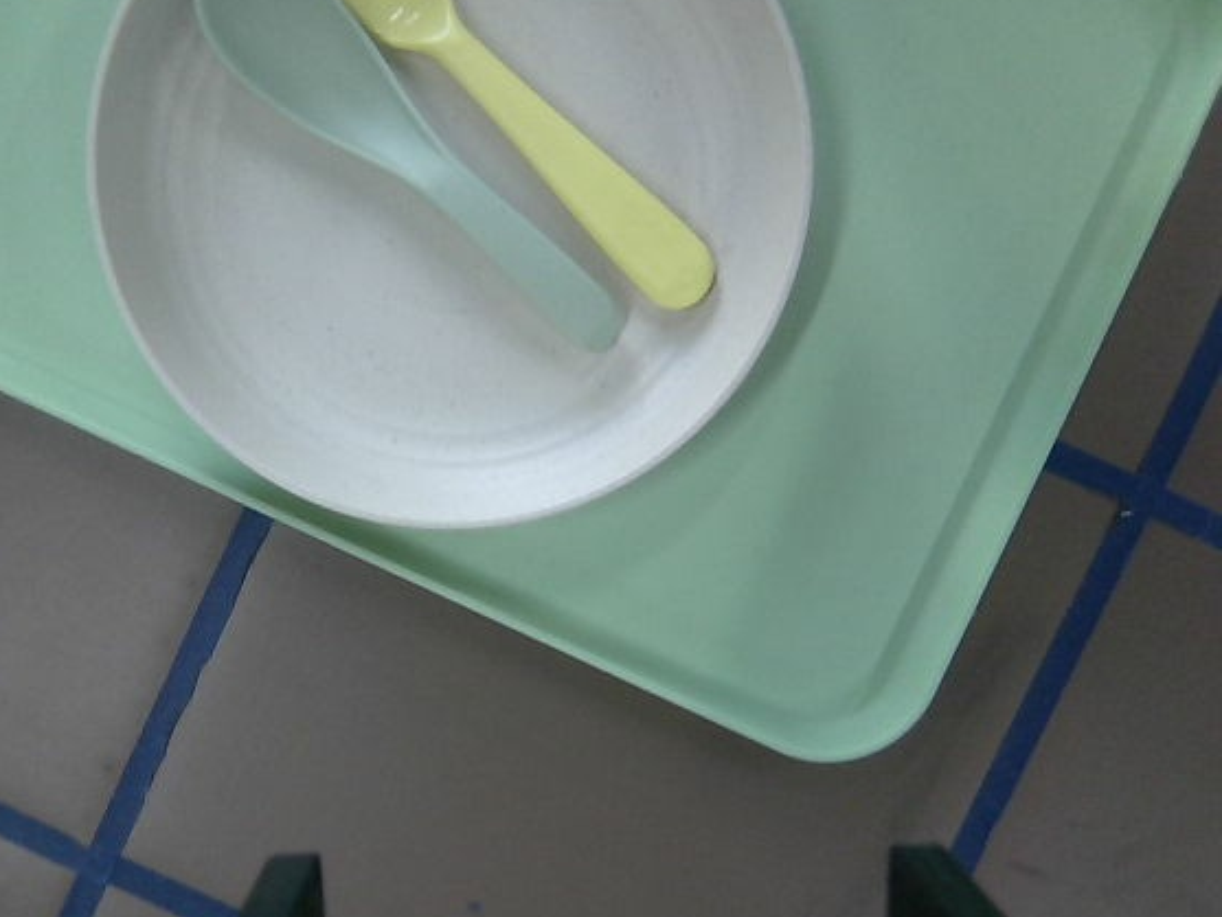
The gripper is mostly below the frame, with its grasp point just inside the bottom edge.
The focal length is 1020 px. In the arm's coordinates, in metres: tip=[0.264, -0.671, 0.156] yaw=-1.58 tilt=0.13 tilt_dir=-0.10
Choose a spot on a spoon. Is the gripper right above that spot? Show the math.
Spoon: pixel (422, 170)
Going straight down, the gripper lands at: (562, 713)
Offset right in the picture ≈ -0.040 m
Offset up in the picture ≈ 0.165 m
Picture right, in the arm's axes = (cos(yaw), sin(yaw)) = (cos(-1.58), sin(-1.58)) = (-0.009, -1.000)
Picture up, in the arm's axes = (-sin(yaw), cos(yaw)) = (1.000, -0.009)
Move = offset right * picture right + offset up * picture up = -0.040 * (-0.009, -1.000) + 0.165 * (1.000, -0.009) = (0.165, 0.039) m
New position = tip + move = (0.264, -0.671) + (0.165, 0.039) = (0.429, -0.632) m
Distance to move = sqrt(0.165^2 + 0.039^2) = 0.170 m
Lined up (within 0.02 m)? 0.170 >= 0.02, so no
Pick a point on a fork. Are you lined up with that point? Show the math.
Fork: pixel (553, 159)
Going straight down, the gripper lands at: (562, 713)
Offset right in the picture ≈ -0.001 m
Offset up in the picture ≈ 0.165 m
Picture right, in the arm's axes = (cos(yaw), sin(yaw)) = (cos(-1.58), sin(-1.58)) = (-0.009, -1.000)
Picture up, in the arm's axes = (-sin(yaw), cos(yaw)) = (1.000, -0.009)
Move = offset right * picture right + offset up * picture up = -0.001 * (-0.009, -1.000) + 0.165 * (1.000, -0.009) = (0.165, 0.000) m
New position = tip + move = (0.264, -0.671) + (0.165, 0.000) = (0.429, -0.671) m
Distance to move = sqrt(0.165^2 + 0.000^2) = 0.165 m
Lined up (within 0.02 m)? 0.165 >= 0.02, so no
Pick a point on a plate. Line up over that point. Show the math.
Plate: pixel (369, 358)
Going straight down, the gripper lands at: (562, 713)
Offset right in the picture ≈ -0.056 m
Offset up in the picture ≈ 0.109 m
Picture right, in the arm's axes = (cos(yaw), sin(yaw)) = (cos(-1.58), sin(-1.58)) = (-0.009, -1.000)
Picture up, in the arm's axes = (-sin(yaw), cos(yaw)) = (1.000, -0.009)
Move = offset right * picture right + offset up * picture up = -0.056 * (-0.009, -1.000) + 0.109 * (1.000, -0.009) = (0.110, 0.055) m
New position = tip + move = (0.264, -0.671) + (0.110, 0.055) = (0.374, -0.616) m
Distance to move = sqrt(0.110^2 + 0.055^2) = 0.123 m
Already lined up (within 0.02 m)? 0.123 >= 0.02, so no
